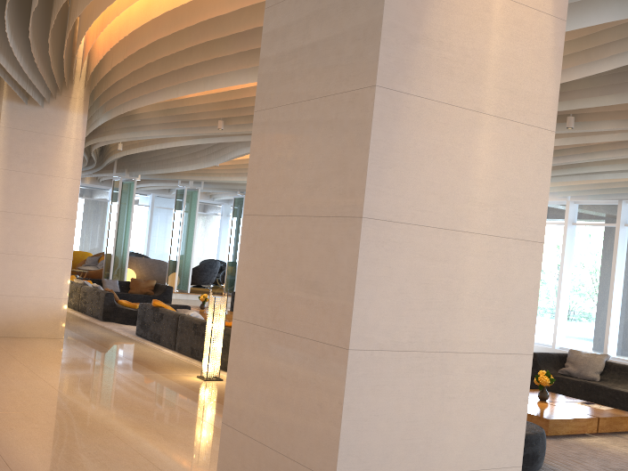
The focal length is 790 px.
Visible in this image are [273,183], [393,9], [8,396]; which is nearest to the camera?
[393,9]

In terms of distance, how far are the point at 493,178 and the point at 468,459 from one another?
58.7 inches

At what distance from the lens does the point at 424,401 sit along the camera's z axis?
3940 millimetres

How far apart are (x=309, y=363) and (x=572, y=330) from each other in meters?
14.4

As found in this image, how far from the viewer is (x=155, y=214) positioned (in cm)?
3125

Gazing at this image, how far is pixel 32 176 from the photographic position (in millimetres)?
12183

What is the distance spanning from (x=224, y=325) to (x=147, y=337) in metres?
3.62

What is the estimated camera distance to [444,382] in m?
4.01

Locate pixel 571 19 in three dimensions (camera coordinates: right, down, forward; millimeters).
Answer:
(1875, -1576, 5716)

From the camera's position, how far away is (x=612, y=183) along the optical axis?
1566cm

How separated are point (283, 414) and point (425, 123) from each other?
1670mm

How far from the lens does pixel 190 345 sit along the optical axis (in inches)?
459

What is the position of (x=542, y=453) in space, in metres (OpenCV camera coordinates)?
(1.96, 1.88, 6.68)

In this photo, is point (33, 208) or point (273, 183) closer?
point (273, 183)

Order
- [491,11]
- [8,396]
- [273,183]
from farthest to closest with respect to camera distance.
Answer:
[8,396]
[273,183]
[491,11]

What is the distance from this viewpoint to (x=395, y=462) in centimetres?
386

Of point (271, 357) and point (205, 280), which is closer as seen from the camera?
point (271, 357)

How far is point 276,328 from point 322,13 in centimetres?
170

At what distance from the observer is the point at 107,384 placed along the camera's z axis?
9.00 metres

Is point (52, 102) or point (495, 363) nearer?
point (495, 363)

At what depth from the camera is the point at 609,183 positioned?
15.7m

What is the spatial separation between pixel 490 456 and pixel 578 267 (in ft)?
45.6

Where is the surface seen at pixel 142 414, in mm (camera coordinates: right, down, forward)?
(-1645, 1717, 7606)
